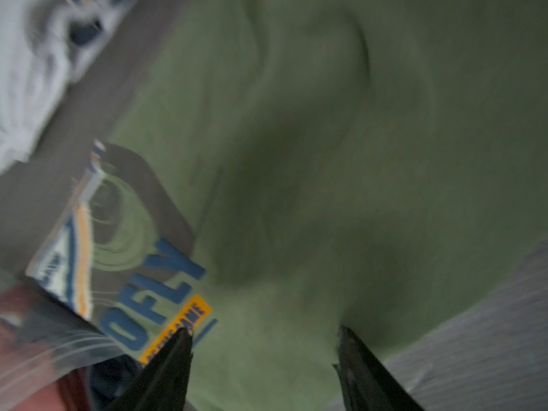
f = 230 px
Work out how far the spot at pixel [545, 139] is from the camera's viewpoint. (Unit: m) 0.087 m
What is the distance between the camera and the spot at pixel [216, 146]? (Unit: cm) 12.7 cm
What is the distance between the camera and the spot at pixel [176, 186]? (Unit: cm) 13.8 cm
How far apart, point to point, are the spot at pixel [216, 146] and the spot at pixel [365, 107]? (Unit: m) 0.077 m
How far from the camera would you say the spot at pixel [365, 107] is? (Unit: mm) 103 mm
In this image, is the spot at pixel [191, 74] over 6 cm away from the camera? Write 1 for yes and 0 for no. 1
